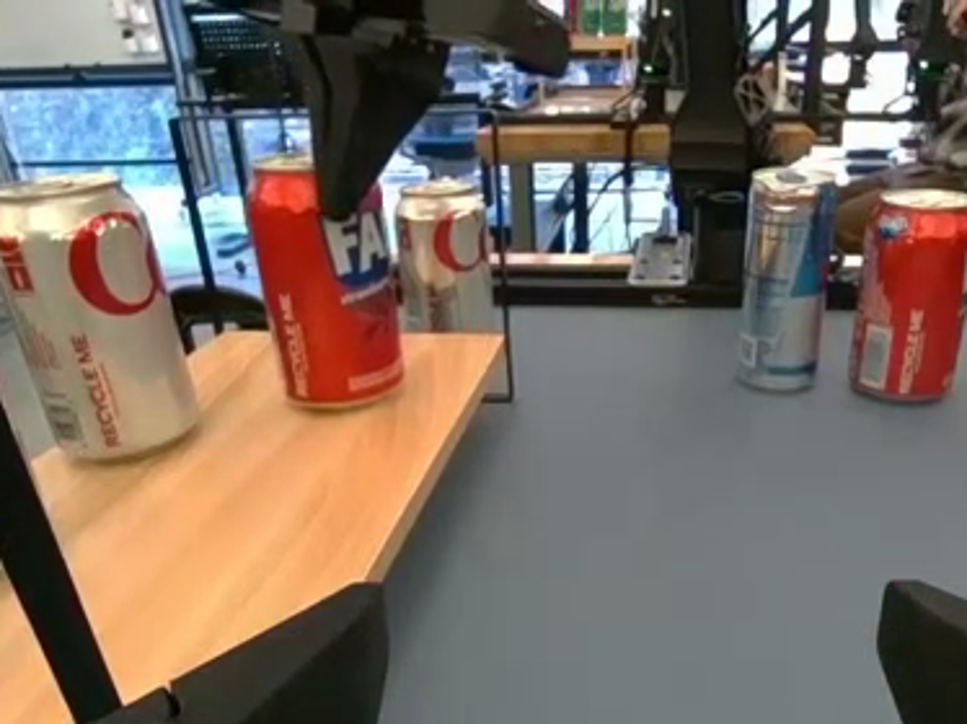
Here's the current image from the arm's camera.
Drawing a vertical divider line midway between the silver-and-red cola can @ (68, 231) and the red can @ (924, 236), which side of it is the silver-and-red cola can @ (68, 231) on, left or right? left
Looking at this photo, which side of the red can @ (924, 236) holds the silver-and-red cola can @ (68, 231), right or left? left
